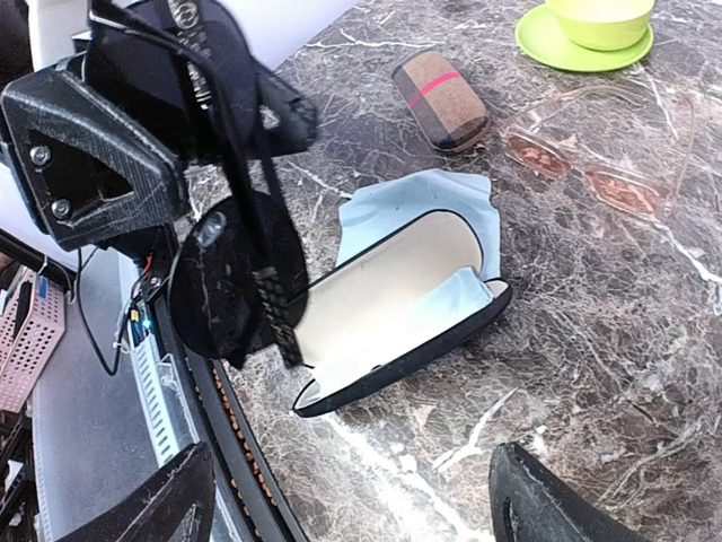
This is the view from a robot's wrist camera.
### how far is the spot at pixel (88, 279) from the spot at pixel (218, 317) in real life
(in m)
My estimate is 0.660 m.

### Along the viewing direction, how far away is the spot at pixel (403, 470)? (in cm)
Roughly 23.1 cm from the viewpoint.

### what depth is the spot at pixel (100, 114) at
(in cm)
It's roughly 8.1 cm from the lens.

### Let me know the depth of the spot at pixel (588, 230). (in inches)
9.4 in, roughly.

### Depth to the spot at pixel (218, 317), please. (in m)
0.127 m, roughly.

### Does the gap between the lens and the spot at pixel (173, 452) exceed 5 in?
Yep.

